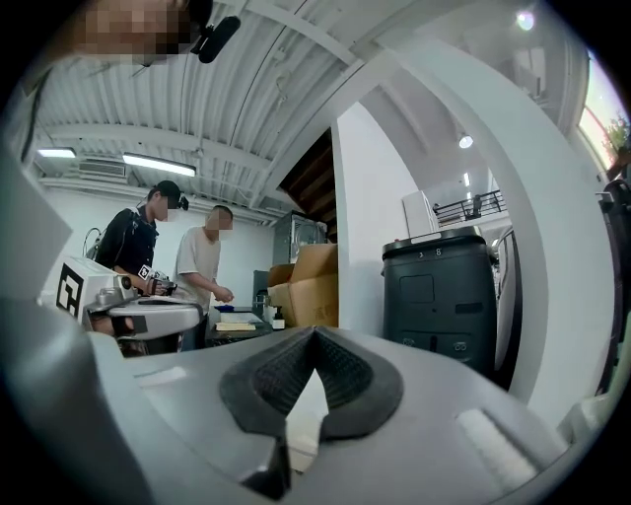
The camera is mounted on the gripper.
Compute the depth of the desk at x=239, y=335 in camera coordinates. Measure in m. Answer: 0.651 m
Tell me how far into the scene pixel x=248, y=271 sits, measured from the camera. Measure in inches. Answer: 127.0 in
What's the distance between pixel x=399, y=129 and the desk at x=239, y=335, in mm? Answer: 5566 mm
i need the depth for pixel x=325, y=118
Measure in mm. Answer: 1183 mm
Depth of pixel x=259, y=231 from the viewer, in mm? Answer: 3530 mm
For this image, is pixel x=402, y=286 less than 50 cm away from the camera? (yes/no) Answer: no
